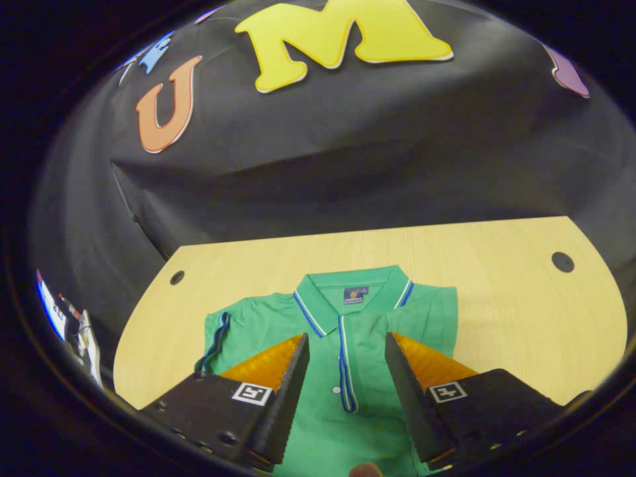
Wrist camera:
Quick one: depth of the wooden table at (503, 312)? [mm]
180mm.
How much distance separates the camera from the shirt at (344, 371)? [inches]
7.6in.
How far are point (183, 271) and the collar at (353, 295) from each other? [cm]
44.7cm.
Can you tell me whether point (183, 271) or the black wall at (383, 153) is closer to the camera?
The black wall at (383, 153).
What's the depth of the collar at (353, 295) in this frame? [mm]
292mm.
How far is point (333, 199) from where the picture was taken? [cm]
43.0cm.
